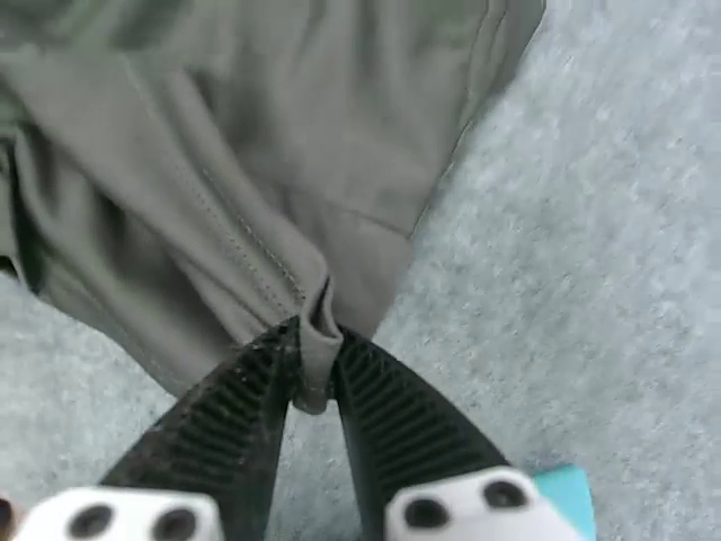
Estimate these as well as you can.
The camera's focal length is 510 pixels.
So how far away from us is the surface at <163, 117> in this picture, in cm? approximately 17 centimeters
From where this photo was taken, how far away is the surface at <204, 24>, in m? approximately 0.18 meters
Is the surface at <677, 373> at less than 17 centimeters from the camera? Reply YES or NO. NO
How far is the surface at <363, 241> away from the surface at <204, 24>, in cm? approximately 9 centimeters
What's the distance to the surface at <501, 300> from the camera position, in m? approximately 0.23 meters
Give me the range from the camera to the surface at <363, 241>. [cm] approximately 19 centimeters
